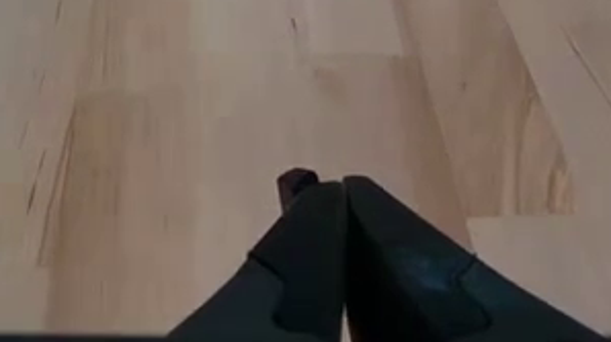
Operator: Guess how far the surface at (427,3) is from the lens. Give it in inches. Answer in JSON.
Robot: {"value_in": 11.9}
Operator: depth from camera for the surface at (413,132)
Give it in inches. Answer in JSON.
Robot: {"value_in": 10.1}
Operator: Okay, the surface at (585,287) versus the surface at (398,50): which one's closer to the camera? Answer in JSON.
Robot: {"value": "surface at (585,287)"}
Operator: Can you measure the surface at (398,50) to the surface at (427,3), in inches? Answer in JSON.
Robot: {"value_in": 1.4}
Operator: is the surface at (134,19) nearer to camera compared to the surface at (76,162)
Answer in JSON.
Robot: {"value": false}
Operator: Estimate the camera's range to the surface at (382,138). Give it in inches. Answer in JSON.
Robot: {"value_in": 10.0}
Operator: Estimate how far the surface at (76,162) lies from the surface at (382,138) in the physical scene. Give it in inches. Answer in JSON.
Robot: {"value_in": 4.4}
